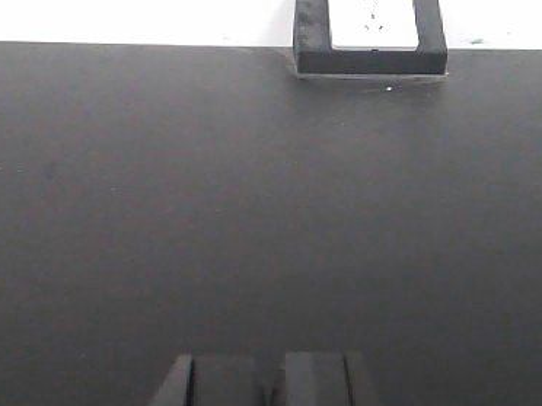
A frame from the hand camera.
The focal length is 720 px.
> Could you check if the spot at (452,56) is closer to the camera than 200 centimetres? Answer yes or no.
Yes
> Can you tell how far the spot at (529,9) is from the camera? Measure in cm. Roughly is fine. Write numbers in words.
Seventy-eight centimetres
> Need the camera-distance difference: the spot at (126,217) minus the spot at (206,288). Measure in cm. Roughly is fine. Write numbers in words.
Seven centimetres
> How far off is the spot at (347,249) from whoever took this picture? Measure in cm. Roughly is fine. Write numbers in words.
Forty-four centimetres
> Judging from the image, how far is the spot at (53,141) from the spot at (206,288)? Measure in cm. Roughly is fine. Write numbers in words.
Twenty-three centimetres
